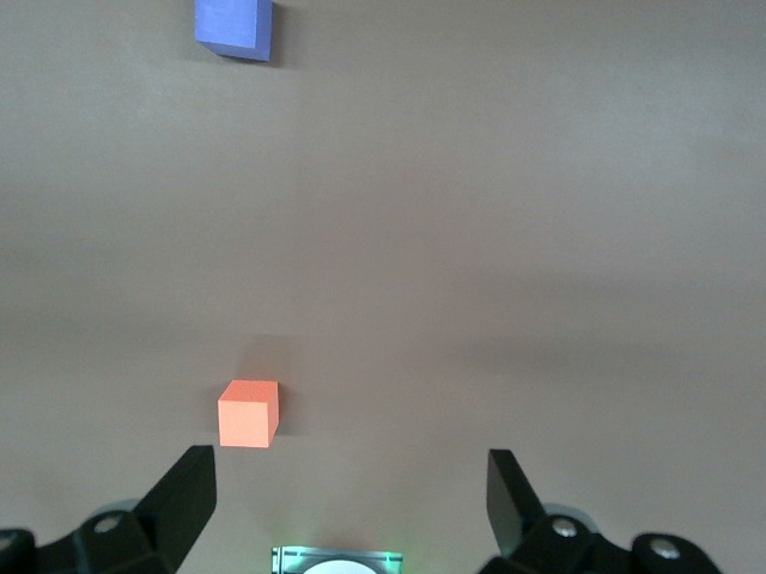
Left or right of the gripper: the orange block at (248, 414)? left
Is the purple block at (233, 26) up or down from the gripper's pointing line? up
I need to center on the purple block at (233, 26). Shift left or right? left
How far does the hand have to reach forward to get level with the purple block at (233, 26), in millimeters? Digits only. 320
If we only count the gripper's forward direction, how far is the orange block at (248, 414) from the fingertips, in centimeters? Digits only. 38.4
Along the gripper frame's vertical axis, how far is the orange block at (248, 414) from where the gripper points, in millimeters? down by 138
